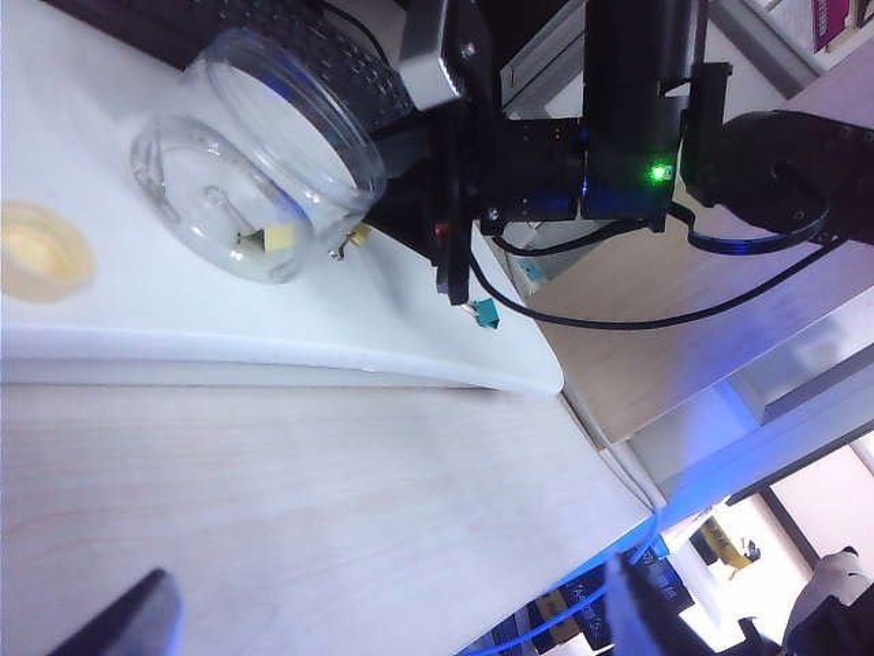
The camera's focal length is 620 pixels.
What lateral correction lines the TCP up with the box at (261, 152)? Report lengths in inches. Answer in a sentence. The TCP must translate sideways to align with the box at (261, 152), by 2.7 inches left.
Estimate how much forward motion is left before the fingertips draw level with the box at (261, 152). Report lengths in inches. Answer in a sentence. Moving straight along its axis, the tool tip reaches the level of the box at (261, 152) after 7.4 inches.
